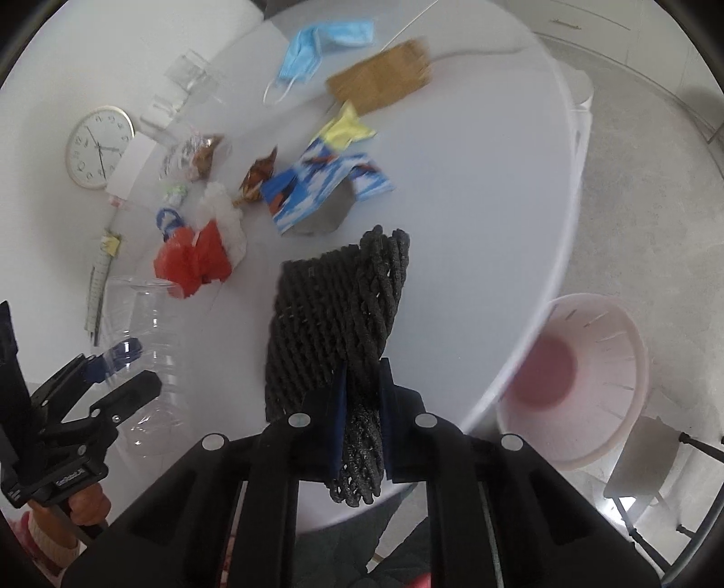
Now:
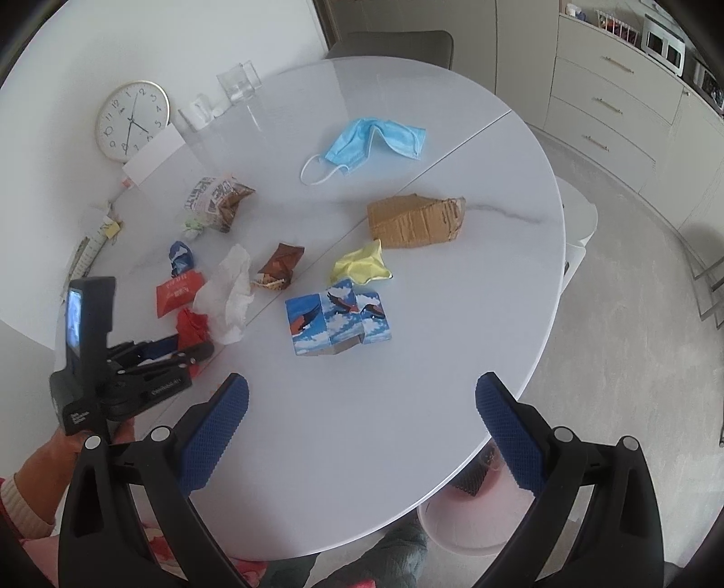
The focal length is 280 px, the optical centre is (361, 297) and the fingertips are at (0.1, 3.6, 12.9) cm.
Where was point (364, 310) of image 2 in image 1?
[353, 170]
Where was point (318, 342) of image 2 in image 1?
[303, 210]
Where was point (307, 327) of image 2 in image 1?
[288, 201]
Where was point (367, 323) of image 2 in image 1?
[359, 181]
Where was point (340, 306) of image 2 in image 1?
[316, 164]
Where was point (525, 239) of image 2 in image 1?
[507, 65]
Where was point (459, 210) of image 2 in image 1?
[421, 49]
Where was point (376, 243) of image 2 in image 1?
[345, 105]
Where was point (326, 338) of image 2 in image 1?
[310, 203]
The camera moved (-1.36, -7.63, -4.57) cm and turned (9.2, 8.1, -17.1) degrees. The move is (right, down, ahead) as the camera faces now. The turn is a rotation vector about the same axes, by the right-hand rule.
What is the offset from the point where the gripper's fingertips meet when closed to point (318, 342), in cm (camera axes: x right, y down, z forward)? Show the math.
Same point in image 1: (303, 210)
Lens distortion: small
With the camera's turn undone = (303, 210) rotated by (-9.2, -8.1, 17.1) degrees = (286, 236)
Disparity in y = 236 - 342 = -106 px
Pixels from centre = 236 - 297 = -61 px
Depth = (focal length · move down - pixels from centre · move ahead) / disparity = (280 · (-7.63) - (-61) · (-4.57)) / (-106) = (-2136.4 - 278.77) / (-106) = -2415.17 / (-106) = 22.8 cm
Right of the camera = (x - centre x) · depth / focal length = (318 - 361) · 22.8 / 280 = -3.5 cm
Down from the camera = (y - centre y) · depth / focal length = (342 - 297) · 22.8 / 280 = 3.7 cm
From the fingertips = (right, down, depth) - fingertips = (-3.5, 3.7, 22.8) - (0.1, 3.6, 12.9) = (-3.6, 0.1, 9.9) cm
Between the fingers? no
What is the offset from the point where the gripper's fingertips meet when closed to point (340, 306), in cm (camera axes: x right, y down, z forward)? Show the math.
Same point in image 1: (316, 164)
Lens distortion: too large to triangulate
Depth ≈ 22.2 cm
Right of the camera = (x - centre x) · depth / focal length = (340 - 361) · 22.2 / 280 = -1.7 cm
Down from the camera = (y - centre y) · depth / focal length = (306 - 297) · 22.2 / 280 = 0.7 cm
From the fingertips = (right, down, depth) - fingertips = (-1.7, 0.7, 22.2) - (0.1, 3.6, 12.9) = (-1.8, -2.9, 9.3) cm
Between the fingers? no
